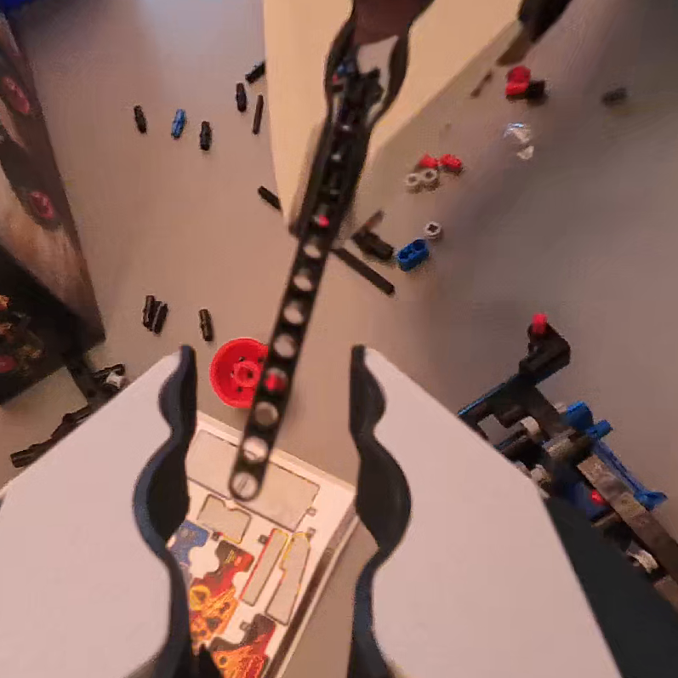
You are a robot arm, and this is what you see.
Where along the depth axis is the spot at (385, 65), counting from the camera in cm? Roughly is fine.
Roughly 39 centimetres
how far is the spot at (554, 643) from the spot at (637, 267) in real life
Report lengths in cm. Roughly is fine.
Roughly 27 centimetres
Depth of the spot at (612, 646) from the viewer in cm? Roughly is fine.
Roughly 7 centimetres
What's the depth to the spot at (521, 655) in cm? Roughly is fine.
Roughly 7 centimetres
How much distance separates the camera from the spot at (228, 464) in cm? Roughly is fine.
Roughly 30 centimetres
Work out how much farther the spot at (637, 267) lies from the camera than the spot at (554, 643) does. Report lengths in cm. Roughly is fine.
Roughly 24 centimetres
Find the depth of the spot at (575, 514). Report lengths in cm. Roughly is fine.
Roughly 9 centimetres
